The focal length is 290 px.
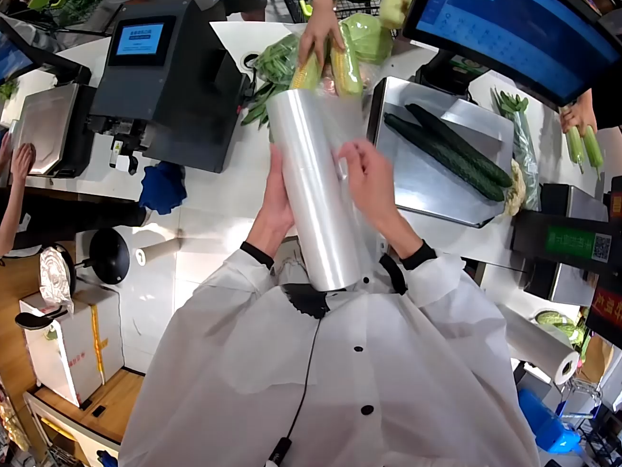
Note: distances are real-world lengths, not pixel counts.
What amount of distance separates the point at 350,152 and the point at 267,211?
16.2cm

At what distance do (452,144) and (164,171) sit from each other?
0.728m

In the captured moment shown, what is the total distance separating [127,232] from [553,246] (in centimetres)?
201.6

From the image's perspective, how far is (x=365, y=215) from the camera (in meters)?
0.406

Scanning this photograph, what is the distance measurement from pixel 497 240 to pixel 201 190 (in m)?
0.890

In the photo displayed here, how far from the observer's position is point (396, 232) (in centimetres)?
39.8

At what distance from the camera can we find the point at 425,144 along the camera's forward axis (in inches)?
22.18

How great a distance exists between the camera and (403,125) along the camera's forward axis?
568mm

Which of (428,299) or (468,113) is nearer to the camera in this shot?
(428,299)

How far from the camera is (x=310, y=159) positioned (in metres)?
0.424

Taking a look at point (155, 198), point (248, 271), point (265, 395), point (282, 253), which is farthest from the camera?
point (155, 198)

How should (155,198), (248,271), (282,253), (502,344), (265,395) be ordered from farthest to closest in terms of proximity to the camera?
(155,198), (282,253), (248,271), (502,344), (265,395)

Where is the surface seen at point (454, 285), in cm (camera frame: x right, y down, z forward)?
(20.2, 7.0, 37.1)

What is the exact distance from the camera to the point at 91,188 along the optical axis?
0.761m

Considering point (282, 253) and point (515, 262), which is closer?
point (282, 253)

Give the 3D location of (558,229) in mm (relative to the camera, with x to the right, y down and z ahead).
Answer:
(632, -24, 547)

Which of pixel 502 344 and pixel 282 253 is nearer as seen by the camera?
pixel 502 344

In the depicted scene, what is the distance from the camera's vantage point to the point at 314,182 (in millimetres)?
424

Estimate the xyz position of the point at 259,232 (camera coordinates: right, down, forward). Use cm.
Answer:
(-8.3, -0.2, 47.1)

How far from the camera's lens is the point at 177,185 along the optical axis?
0.738 meters

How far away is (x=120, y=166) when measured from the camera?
15.97 inches

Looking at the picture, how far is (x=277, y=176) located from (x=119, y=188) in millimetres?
638

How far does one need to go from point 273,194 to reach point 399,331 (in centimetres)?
28.1
